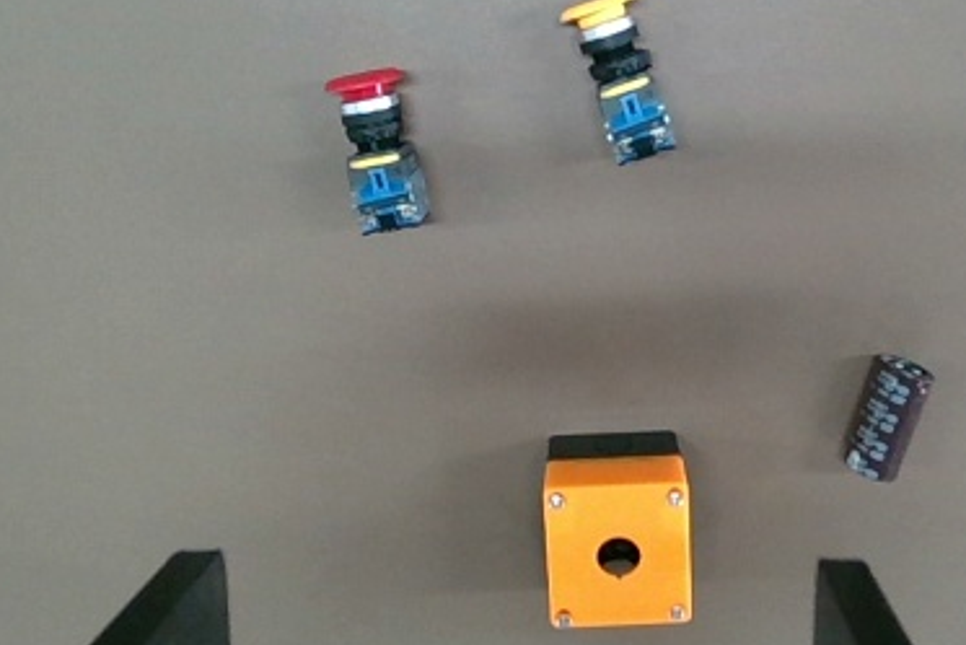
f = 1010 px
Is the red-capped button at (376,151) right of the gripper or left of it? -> left
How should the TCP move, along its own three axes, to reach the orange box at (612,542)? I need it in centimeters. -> 2.2cm to the right, then 14.8cm down, then 33.9cm forward
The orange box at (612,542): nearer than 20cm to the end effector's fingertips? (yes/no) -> no
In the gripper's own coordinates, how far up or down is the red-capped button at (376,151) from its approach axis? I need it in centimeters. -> 5.4cm up
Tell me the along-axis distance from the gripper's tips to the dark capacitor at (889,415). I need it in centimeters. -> approximately 35.2cm
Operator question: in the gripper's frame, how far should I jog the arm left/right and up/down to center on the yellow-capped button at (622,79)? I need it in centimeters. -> 2.6cm to the right, then 8.9cm up
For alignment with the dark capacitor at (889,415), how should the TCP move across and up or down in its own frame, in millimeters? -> 168mm to the right, then 85mm down
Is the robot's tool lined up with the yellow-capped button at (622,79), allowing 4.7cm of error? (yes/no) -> no
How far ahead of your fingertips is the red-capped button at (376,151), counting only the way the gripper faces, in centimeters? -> approximately 33.5cm
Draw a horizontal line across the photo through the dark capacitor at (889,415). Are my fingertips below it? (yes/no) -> yes
